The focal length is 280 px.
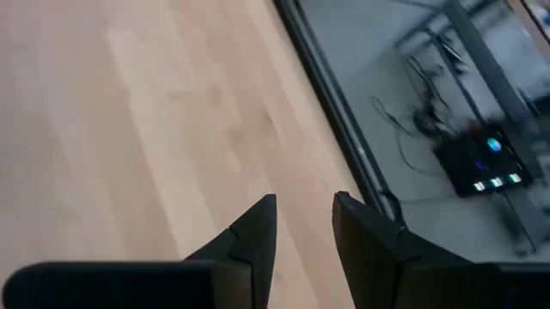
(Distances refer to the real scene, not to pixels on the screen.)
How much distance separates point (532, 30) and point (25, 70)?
8.782 feet

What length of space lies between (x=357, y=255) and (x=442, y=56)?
307.0 centimetres

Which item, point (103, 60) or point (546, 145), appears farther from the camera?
point (546, 145)

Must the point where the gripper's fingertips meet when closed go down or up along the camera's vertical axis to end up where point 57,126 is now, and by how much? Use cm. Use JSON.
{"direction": "up", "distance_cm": 4.9}

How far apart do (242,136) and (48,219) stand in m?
0.233

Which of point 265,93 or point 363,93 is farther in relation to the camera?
point 363,93

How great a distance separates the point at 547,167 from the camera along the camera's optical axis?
6.865 ft

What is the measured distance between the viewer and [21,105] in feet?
0.911

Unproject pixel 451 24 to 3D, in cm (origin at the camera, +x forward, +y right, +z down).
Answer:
(236.7, 151.5, -113.7)

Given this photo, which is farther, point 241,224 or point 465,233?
point 465,233

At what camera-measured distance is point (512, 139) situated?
1.963 metres

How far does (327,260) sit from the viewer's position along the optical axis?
39.2 cm

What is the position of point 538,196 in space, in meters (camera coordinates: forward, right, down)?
(2.570, 2.459, 0.387)

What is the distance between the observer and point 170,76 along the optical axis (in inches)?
14.62

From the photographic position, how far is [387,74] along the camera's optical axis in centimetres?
238.9

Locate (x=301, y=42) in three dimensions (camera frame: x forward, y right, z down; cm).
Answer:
(51.4, 4.6, -21.1)

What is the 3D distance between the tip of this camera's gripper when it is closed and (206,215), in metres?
0.247

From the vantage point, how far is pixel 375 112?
2.118 metres

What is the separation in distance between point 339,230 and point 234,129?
0.316 meters

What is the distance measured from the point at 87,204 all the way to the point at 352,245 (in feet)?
0.946

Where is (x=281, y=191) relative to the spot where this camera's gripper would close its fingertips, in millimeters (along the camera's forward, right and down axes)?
(285, -3, 33)

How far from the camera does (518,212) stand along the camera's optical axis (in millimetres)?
2470

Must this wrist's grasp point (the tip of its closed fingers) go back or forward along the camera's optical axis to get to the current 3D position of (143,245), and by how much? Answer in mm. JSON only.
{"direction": "forward", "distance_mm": 178}

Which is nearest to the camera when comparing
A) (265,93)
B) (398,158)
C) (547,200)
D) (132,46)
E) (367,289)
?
(367,289)

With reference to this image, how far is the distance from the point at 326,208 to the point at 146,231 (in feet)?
0.828

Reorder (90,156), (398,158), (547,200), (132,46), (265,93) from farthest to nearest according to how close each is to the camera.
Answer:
1. (547,200)
2. (398,158)
3. (265,93)
4. (132,46)
5. (90,156)

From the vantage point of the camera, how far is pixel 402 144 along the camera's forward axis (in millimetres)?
2134
